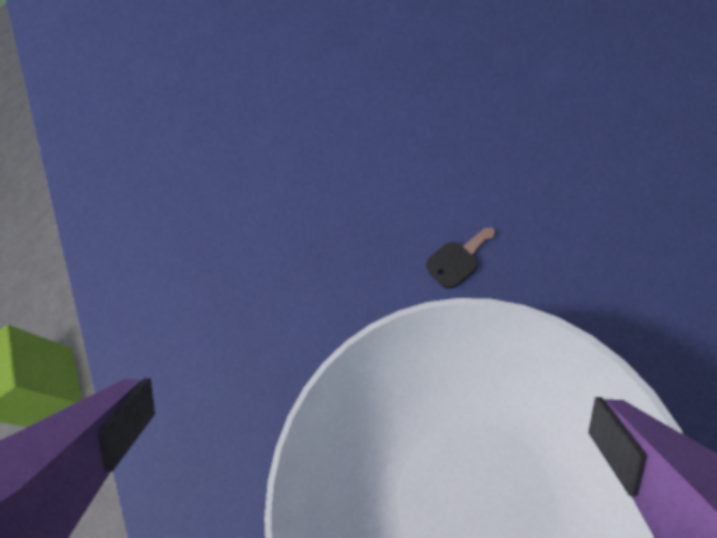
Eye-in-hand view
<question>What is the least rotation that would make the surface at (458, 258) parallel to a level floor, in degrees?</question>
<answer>0°</answer>
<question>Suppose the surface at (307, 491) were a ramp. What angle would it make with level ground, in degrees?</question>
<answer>53°</answer>
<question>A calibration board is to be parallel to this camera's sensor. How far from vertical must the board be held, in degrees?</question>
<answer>56°</answer>
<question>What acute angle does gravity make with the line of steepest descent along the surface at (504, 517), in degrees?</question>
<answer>90°</answer>
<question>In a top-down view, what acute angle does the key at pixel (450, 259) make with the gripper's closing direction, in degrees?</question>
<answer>37°</answer>
